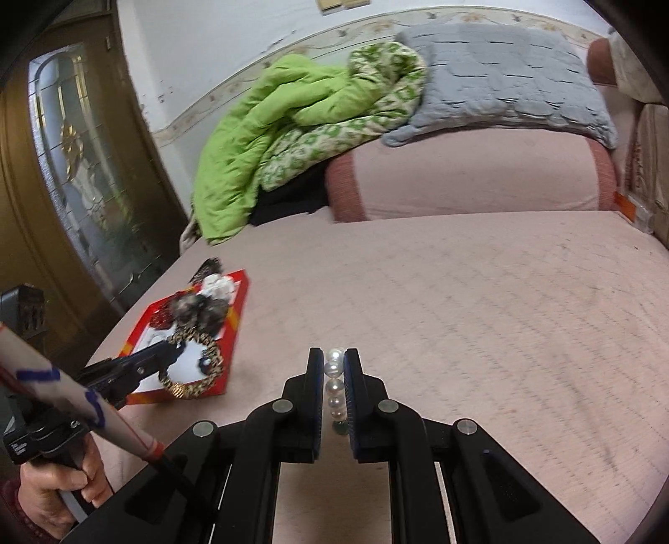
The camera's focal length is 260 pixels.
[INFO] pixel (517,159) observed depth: 0.397 m.
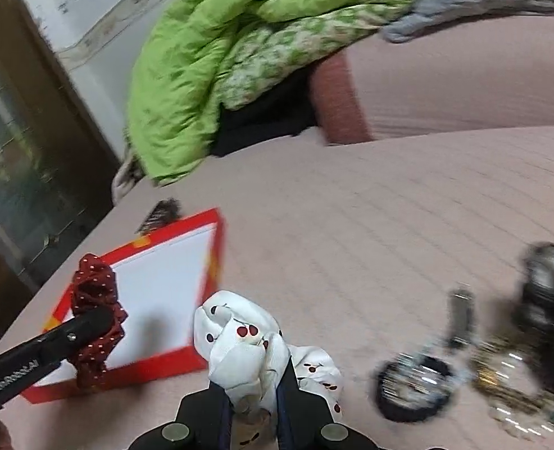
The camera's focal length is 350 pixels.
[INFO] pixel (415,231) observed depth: 0.335 m.
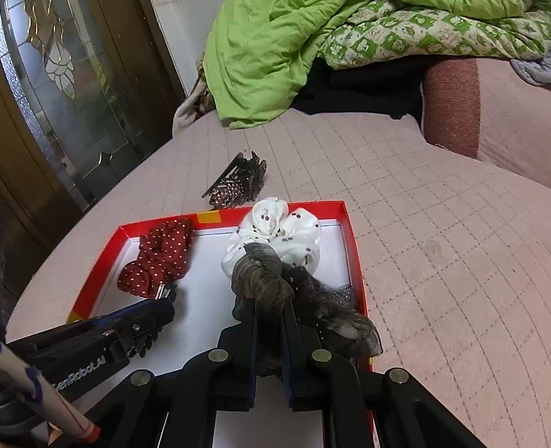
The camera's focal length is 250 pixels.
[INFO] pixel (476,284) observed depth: 0.164 m.
